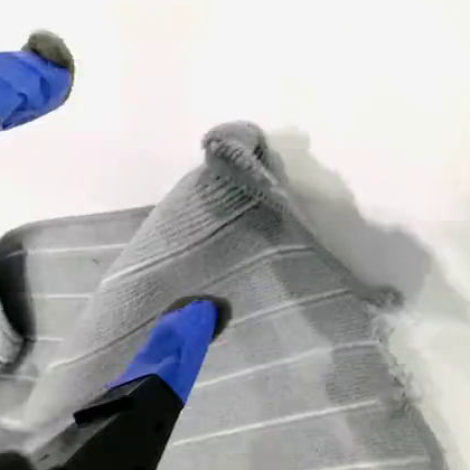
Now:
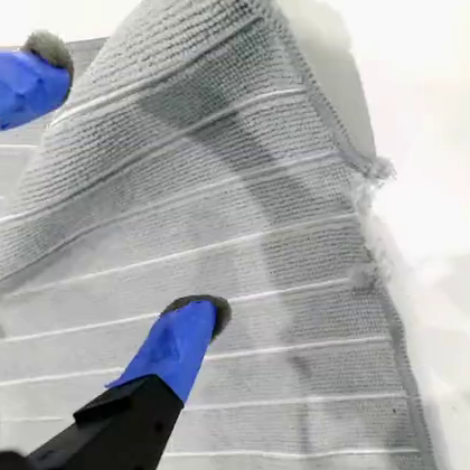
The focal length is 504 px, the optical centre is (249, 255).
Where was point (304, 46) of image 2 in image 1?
[312, 204]
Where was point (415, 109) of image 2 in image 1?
[419, 249]
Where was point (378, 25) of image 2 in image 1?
[376, 182]
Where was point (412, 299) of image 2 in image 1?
[445, 420]
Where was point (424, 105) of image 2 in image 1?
[426, 246]
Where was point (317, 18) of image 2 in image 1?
[322, 179]
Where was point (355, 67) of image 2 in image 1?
[360, 217]
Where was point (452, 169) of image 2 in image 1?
[461, 299]
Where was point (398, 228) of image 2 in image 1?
[421, 354]
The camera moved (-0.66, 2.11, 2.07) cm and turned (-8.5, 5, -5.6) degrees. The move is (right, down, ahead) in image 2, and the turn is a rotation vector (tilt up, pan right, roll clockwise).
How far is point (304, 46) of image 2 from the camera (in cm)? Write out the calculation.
Match in image 1: (312, 204)
Lens distortion: small
With the camera's turn undone = (312, 204) rotated by (8.5, -5, 5.6) degrees = (277, 132)
Shift in y = 132 − 46 = 86 px
Pixels from centre = 132 − 255 = -123 px
Depth = (focal length × move down − pixels from centre × move ahead) ÷ shift = (504 × 2.11 − (-123) × 2.07) ÷ 86 = (1063.44 − (-254.61)) ÷ 86 = 1318.05 ÷ 86 = 15.3 cm
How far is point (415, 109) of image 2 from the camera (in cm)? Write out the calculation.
Match in image 1: (419, 249)
Lens distortion: small
With the camera's turn undone = (419, 249) rotated by (8.5, -5, 5.6) degrees = (376, 189)
Shift in y = 189 − 109 = 80 px
Pixels from centre = 189 − 255 = -66 px
Depth = (focal length × move down − pixels from centre × move ahead) ÷ shift = (504 × 2.11 − (-66) × 2.07) ÷ 80 = (1063.44 − (-136.62)) ÷ 80 = 1200.06 ÷ 80 = 15.0 cm
